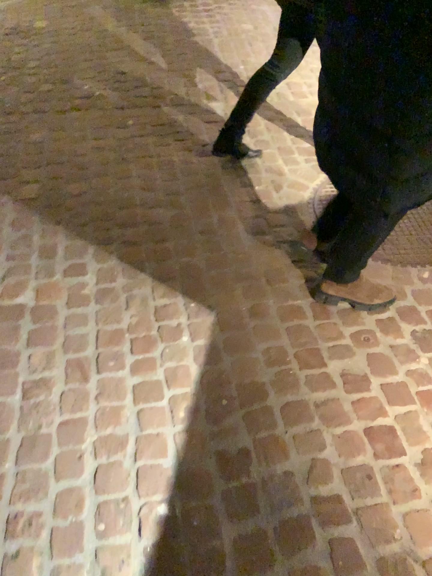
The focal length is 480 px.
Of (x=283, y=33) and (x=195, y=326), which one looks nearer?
(x=195, y=326)

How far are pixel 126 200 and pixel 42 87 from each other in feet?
4.13

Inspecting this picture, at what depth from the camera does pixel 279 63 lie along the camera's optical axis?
84.6 inches

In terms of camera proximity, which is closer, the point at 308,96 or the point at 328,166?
the point at 328,166

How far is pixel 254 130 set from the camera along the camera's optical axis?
8.55ft

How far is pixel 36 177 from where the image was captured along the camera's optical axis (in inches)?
89.9

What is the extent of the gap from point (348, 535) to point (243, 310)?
784mm

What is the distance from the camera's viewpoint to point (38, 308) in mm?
1721

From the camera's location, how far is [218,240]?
2004 millimetres

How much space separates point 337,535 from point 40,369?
998 millimetres

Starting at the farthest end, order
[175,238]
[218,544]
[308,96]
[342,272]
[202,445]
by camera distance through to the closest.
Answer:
1. [308,96]
2. [175,238]
3. [342,272]
4. [202,445]
5. [218,544]

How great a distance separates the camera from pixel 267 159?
2426 mm

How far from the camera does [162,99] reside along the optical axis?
2.86m

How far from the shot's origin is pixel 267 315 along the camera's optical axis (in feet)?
5.65

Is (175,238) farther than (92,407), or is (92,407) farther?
(175,238)

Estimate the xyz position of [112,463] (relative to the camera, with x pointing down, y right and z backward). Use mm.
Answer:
(502, -284, -1329)

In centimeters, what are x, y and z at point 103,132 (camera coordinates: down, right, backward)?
(-80, -60, -257)

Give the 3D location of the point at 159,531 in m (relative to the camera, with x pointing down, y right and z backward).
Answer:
(0.63, -0.14, -1.22)

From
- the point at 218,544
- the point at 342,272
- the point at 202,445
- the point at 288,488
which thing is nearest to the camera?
the point at 218,544

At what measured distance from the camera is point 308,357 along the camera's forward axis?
1596 mm

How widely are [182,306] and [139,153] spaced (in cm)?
106

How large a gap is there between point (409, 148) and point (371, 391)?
77cm

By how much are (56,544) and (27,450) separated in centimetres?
28
